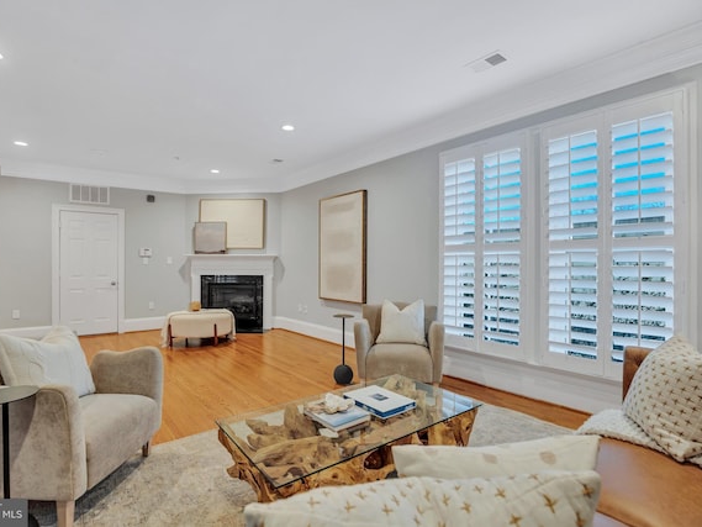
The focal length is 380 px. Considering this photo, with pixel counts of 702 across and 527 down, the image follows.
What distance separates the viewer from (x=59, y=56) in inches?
105

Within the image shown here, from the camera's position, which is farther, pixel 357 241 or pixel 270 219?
pixel 270 219

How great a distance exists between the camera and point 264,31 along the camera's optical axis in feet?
8.06

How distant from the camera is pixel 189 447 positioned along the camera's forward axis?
96.3 inches

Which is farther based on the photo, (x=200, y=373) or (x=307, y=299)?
(x=307, y=299)

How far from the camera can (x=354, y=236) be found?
5181 millimetres

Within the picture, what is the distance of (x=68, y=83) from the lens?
3081mm

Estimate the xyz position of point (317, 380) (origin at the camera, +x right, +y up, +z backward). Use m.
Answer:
(-0.35, -1.20, -3.88)

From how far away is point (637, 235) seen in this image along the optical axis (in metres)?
2.79

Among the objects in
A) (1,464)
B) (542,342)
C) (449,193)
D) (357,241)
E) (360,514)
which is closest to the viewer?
(360,514)

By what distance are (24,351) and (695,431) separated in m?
2.95

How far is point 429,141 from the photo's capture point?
416 cm

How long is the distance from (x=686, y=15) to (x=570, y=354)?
93.3 inches

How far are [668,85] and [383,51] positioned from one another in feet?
6.50

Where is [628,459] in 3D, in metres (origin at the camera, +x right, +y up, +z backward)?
(1.05, -0.74, -1.48)

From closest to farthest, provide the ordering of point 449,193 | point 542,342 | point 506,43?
point 506,43 < point 542,342 < point 449,193

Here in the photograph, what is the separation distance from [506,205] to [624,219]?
2.93ft

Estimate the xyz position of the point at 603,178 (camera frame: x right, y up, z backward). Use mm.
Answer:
(1878, 634, -2903)

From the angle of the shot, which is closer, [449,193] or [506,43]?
[506,43]

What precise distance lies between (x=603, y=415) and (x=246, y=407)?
8.17ft

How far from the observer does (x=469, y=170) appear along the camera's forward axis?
12.3 ft

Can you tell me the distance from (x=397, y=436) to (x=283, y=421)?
0.60 meters

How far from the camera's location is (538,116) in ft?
11.0
